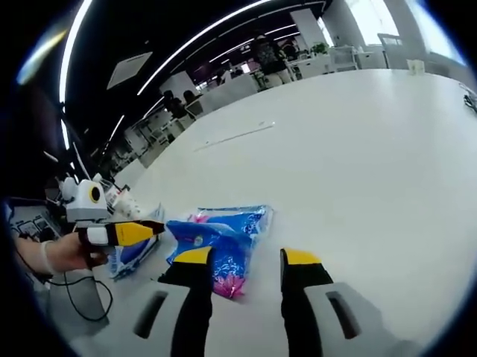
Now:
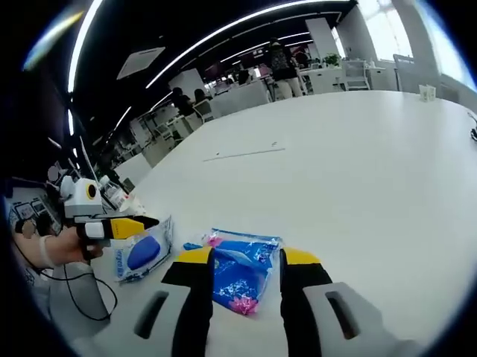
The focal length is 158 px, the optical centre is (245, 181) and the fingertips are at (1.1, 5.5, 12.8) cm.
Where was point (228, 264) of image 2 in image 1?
[212, 239]
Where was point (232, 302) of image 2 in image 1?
[216, 283]
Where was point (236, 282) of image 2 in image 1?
[221, 259]
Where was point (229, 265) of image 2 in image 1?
[213, 240]
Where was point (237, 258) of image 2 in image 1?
[220, 230]
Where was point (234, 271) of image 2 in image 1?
[218, 246]
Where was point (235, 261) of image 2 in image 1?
[220, 235]
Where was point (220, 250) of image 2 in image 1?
[203, 224]
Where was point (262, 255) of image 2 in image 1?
[249, 226]
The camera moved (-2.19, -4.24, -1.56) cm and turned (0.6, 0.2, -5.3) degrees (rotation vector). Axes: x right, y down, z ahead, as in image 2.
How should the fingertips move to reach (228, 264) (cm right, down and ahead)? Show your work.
Match in image 1: (212, 239)
Lens distortion: too large to triangulate
Estimated depth ≈ 17.8 cm
Right of the camera ≈ -2.2 cm
Down from the camera ≈ 10.5 cm
Offset = (right, down, depth) - fingertips = (-2.2, 10.5, 17.8) - (1.1, 5.5, 12.8) = (-3.3, 5.0, 5.0) cm
Is that point where the fingertips would close? no
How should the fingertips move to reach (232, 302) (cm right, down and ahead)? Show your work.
Match in image 1: (216, 283)
Lens distortion: too large to triangulate
Estimated depth ≈ 14.1 cm
Right of the camera ≈ -1.6 cm
Down from the camera ≈ 14.0 cm
Offset = (right, down, depth) - fingertips = (-1.6, 14.0, 14.1) - (1.1, 5.5, 12.8) = (-2.7, 8.5, 1.3) cm
Is that point where the fingertips would close? no
